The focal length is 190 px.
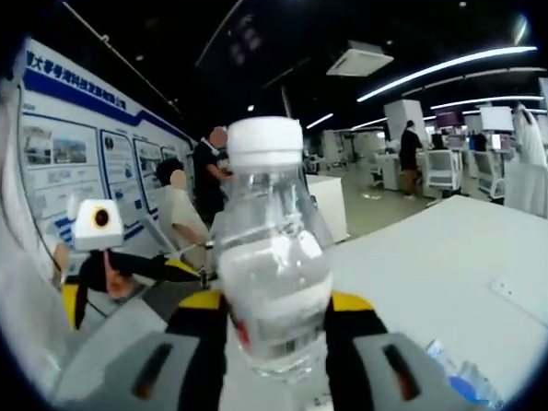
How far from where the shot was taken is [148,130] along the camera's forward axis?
2495 millimetres

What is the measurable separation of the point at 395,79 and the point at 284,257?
492.5cm

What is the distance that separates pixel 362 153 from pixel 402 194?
2.147 metres

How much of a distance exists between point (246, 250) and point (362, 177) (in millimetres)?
5050

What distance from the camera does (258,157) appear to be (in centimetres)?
7.4

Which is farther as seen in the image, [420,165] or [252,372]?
[420,165]

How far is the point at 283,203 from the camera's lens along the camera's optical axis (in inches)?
3.00

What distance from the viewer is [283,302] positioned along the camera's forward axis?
0.070 metres

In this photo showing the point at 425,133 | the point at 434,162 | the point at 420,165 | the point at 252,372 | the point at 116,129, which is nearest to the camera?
the point at 252,372

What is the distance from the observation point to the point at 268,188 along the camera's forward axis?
7.7 centimetres

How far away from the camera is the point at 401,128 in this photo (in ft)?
13.585

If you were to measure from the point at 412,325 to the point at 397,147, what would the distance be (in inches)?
203.01

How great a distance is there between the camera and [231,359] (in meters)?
0.246

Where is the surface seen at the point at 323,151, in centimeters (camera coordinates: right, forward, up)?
(143.2, 529.9, 155.8)

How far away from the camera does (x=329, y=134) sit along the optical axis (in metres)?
5.155

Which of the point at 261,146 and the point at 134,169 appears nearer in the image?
the point at 261,146

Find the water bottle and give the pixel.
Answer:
(272, 264)

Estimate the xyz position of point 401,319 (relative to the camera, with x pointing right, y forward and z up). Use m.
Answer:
(0.223, 0.240, -0.199)
